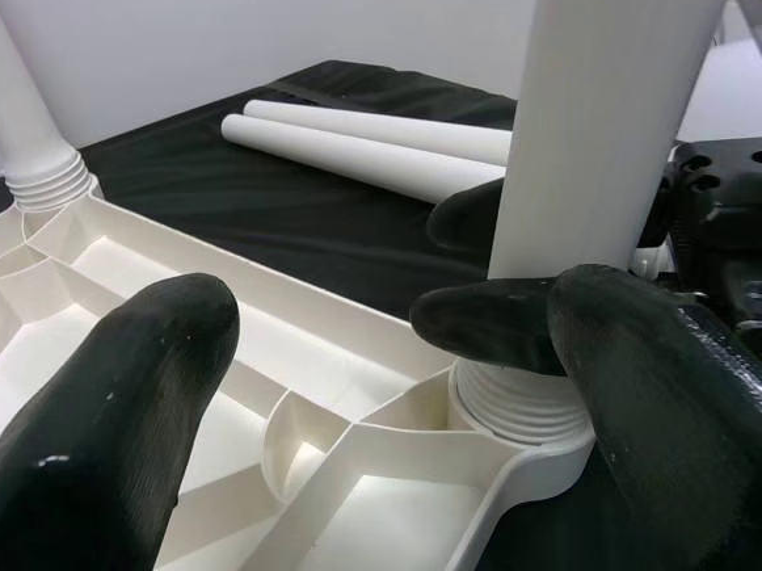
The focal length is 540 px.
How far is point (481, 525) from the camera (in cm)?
16.5
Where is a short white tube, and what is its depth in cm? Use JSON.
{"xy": [416, 173], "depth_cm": 33.2}
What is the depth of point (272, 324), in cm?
27.1
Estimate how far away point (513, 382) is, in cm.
16.2
